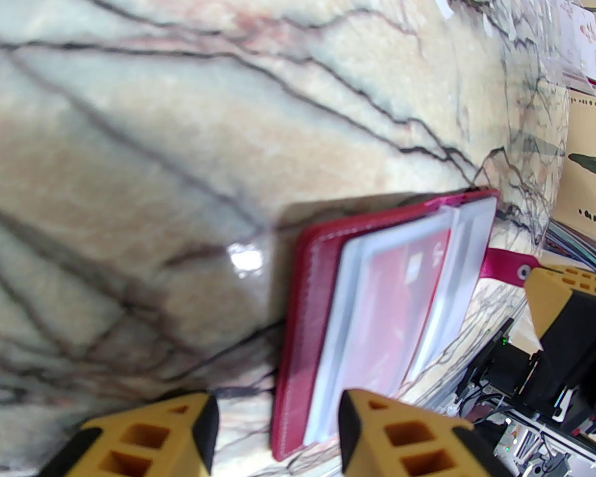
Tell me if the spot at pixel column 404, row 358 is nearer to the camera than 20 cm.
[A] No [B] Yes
B
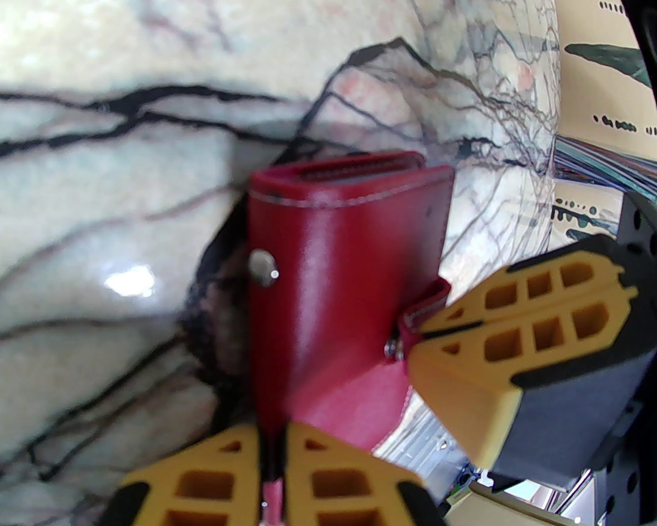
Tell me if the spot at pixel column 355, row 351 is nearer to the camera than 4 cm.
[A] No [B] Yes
A
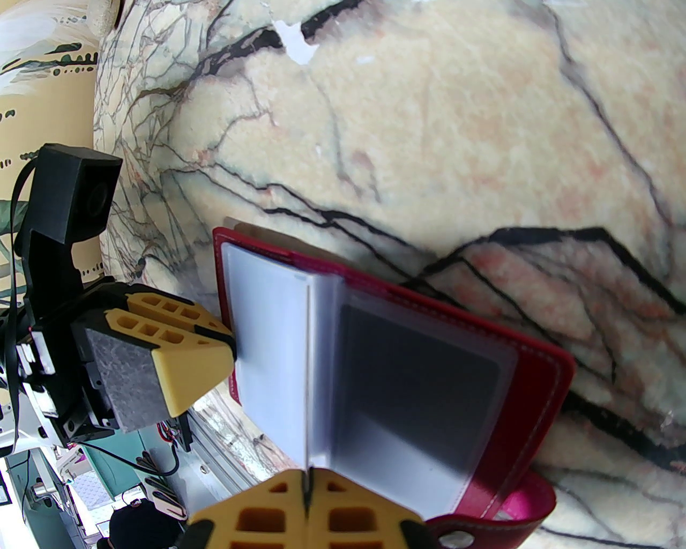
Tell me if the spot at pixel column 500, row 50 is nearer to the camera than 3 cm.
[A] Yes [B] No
B
